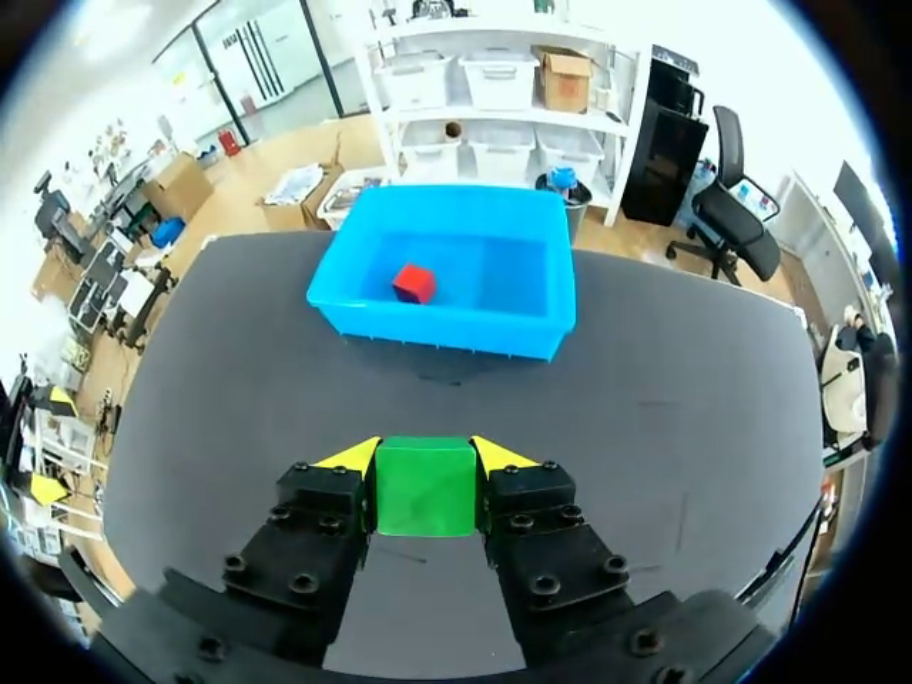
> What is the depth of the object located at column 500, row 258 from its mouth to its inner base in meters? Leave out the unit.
0.067
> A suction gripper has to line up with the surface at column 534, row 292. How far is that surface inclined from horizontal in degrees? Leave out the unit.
5
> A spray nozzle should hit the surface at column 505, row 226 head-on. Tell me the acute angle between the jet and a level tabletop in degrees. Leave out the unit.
5
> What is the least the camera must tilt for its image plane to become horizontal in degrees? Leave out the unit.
28
